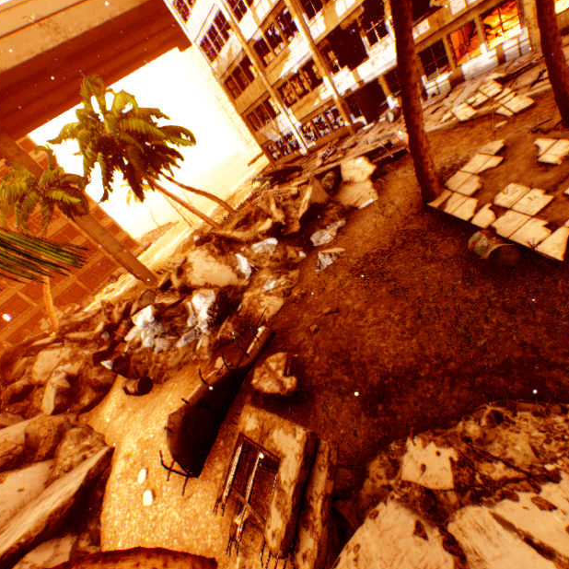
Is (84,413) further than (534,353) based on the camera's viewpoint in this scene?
Yes

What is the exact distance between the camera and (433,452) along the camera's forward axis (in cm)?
371

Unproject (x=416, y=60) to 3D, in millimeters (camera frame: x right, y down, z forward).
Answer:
(6873, -11674, 15608)

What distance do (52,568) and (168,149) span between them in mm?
24014

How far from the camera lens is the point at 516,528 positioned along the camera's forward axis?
2.60 metres

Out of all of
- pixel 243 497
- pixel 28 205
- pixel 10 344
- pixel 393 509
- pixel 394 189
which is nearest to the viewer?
pixel 393 509

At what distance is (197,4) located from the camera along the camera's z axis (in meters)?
21.1

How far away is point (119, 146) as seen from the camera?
20.0 metres

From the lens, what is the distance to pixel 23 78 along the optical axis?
21.7m

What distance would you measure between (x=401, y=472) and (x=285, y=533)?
1612 millimetres

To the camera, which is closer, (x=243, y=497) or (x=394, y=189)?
(x=243, y=497)

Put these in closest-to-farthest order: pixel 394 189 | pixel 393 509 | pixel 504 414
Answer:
1. pixel 393 509
2. pixel 504 414
3. pixel 394 189

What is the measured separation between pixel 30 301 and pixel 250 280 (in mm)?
37539

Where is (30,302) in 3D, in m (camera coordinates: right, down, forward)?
(-29.97, 2.14, 34.36)

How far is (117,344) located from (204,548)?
33.6ft

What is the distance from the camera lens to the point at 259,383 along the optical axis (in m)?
5.99

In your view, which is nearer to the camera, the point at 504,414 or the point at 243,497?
the point at 504,414

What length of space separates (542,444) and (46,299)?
24330 mm

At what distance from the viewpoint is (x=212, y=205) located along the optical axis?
38.7 metres

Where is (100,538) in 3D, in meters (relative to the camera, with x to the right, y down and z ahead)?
(-3.55, 4.90, 5.57)

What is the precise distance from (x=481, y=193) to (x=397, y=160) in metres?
6.36

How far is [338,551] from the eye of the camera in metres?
3.48

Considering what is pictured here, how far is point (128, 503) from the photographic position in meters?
5.82
